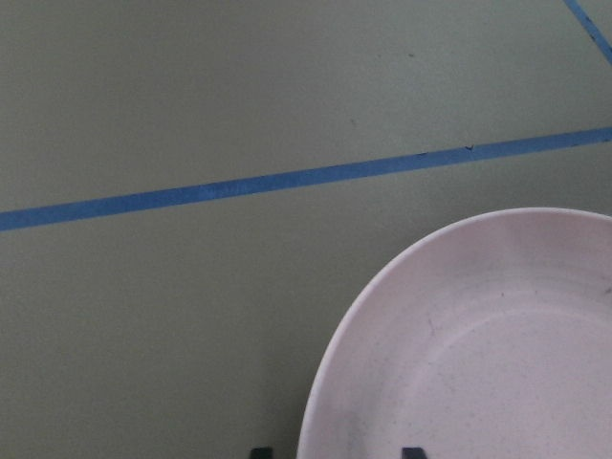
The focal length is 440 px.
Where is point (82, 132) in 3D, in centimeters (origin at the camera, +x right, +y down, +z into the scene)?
(-11.6, -5.2, 23.1)

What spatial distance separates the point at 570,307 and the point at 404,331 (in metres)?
0.083

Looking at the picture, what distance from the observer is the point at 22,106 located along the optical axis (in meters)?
0.235

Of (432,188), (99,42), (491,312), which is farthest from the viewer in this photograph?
(99,42)

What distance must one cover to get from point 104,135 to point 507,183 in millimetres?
216

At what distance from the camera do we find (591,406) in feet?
0.608

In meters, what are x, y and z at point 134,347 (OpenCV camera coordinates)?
(-0.071, 0.048, 0.184)

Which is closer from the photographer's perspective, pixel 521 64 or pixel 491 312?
pixel 491 312

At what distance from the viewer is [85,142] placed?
22.8 centimetres

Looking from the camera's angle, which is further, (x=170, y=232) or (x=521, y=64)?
(x=521, y=64)

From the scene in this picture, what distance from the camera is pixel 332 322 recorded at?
19.7 cm

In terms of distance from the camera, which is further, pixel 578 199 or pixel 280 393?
pixel 578 199

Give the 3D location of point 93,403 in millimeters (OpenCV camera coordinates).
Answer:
(-83, 66, 172)

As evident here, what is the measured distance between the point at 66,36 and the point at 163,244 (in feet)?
0.501

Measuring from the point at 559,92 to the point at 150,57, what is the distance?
0.253 metres

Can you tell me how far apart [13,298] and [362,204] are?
16.3 cm

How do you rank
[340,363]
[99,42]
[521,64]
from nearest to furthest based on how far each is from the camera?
[340,363] < [99,42] < [521,64]

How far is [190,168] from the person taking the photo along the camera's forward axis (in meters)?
0.227

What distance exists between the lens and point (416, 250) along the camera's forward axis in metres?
0.185

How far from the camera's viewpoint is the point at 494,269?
199mm

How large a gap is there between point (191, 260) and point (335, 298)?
68 millimetres

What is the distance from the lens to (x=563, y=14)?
31.9cm

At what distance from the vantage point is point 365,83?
26.8 cm
